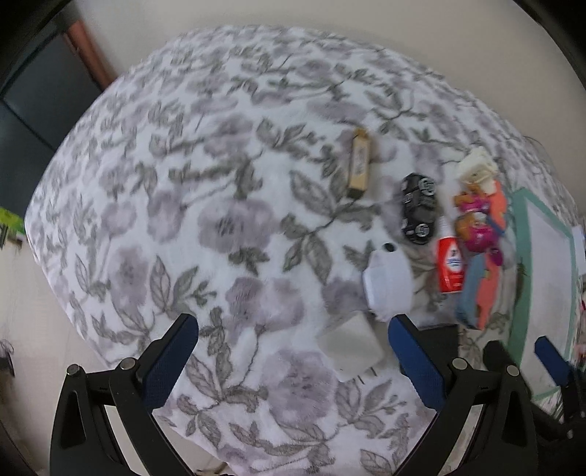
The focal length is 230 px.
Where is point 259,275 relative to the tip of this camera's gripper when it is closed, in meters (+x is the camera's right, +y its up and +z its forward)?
(-0.028, 0.015, 0.060)

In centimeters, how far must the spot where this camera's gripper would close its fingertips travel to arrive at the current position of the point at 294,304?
5.4

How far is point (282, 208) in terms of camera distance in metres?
0.205

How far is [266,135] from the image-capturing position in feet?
0.749

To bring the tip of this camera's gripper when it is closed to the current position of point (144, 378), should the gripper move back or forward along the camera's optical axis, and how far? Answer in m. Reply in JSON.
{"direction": "back", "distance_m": 0.076}

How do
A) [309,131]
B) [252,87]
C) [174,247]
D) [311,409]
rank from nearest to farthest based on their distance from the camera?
1. [311,409]
2. [174,247]
3. [309,131]
4. [252,87]

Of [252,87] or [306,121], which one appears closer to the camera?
[306,121]

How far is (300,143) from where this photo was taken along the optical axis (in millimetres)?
224

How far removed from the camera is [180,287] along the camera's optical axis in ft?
0.618

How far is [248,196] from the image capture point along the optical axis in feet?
0.687

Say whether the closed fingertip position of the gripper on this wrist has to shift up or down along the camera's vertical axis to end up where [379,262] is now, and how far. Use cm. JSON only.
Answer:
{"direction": "up", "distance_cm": 2.5}

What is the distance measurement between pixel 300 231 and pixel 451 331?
17.8 centimetres

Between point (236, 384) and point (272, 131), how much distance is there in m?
0.260

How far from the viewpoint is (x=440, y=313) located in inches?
7.04

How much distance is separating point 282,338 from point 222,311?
0.057 metres

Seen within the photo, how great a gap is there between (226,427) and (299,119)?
0.337 metres

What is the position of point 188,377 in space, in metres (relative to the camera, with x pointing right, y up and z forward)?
(-0.095, -0.116, 0.168)

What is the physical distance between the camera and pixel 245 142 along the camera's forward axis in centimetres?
22.6

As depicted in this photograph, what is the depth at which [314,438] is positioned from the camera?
15.2 centimetres

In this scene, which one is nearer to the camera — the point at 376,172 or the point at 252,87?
the point at 376,172

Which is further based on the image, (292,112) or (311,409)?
(292,112)

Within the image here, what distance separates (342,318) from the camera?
180mm

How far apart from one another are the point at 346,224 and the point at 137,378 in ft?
0.629

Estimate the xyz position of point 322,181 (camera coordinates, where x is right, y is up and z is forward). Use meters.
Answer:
(0.030, 0.069, 0.212)

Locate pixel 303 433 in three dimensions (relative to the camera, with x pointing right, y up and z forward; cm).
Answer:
(1.1, -16.4, 15.4)

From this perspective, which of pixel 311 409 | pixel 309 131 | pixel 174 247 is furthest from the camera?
pixel 309 131

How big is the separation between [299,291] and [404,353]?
0.111 m
